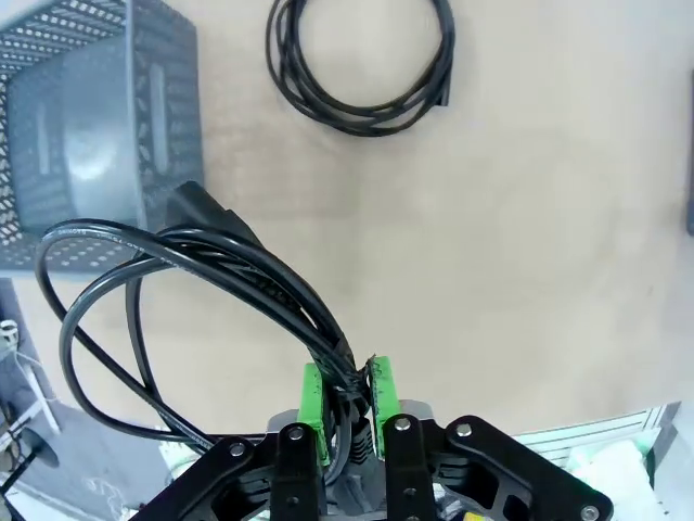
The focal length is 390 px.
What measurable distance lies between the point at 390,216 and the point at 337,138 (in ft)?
0.277

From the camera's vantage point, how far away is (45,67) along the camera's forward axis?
1.001ft

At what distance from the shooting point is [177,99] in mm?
274

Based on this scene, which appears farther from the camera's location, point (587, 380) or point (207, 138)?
point (587, 380)

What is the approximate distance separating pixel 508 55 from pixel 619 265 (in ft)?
0.802

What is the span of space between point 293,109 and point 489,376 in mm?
340

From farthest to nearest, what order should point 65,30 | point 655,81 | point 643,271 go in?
point 643,271, point 655,81, point 65,30

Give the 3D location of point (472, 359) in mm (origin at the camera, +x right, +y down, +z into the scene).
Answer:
(135, 101, 397)

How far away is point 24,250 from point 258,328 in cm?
27.6

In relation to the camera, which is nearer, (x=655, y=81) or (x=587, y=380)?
(x=655, y=81)

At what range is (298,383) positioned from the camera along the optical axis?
1.383 feet

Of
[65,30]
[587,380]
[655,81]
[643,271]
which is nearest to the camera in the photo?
[65,30]

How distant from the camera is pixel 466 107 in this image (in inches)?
12.25

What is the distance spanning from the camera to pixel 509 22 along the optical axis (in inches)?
10.98

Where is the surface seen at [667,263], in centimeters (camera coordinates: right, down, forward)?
(36.9, -0.3, 34.2)

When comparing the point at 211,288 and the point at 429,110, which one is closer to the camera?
the point at 429,110

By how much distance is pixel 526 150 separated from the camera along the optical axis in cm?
31.9

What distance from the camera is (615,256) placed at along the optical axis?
346mm

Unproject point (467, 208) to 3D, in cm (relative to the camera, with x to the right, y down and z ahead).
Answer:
(11.1, -5.1, 34.2)

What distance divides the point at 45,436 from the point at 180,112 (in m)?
2.807

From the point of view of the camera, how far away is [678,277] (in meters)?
0.346

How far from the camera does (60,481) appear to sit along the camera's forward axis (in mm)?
2097

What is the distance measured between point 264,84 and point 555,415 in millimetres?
495
